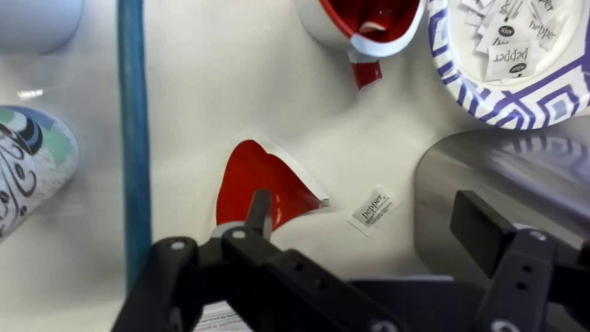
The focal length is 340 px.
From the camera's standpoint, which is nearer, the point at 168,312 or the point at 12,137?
the point at 168,312

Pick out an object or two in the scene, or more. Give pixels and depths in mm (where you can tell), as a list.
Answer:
- broken mug [348,23]
- blue-green cable [133,138]
- steel bin [461,170]: 226 mm

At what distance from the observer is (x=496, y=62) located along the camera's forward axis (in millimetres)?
241

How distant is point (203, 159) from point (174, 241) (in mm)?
144

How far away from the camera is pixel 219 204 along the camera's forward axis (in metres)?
0.254

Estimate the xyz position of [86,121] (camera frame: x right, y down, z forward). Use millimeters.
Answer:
(-141, -31, 226)

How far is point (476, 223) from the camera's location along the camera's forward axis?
0.457 feet

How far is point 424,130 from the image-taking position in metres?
0.259

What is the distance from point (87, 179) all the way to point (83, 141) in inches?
1.09

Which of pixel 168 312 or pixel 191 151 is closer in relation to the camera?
pixel 168 312

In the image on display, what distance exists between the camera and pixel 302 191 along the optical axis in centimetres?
25.6

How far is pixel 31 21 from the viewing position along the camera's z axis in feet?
0.529

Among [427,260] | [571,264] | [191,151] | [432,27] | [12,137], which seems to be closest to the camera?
[571,264]

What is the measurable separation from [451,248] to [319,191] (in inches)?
3.98

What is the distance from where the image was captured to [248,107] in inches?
9.36

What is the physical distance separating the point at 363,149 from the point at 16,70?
0.774ft

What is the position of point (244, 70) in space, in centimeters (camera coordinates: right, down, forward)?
(-3.6, -6.6, 23.0)

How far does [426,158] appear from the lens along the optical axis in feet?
0.856
